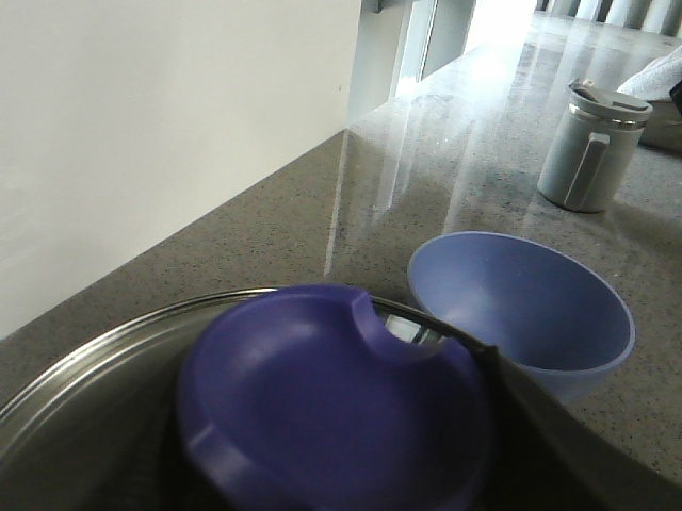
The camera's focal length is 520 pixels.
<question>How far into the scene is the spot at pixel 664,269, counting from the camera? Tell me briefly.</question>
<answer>It's about 536 mm away.</answer>
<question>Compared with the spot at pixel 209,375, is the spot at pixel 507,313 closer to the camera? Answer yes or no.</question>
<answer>No.</answer>
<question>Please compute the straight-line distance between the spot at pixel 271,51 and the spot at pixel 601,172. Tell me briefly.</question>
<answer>roughly 379 mm</answer>
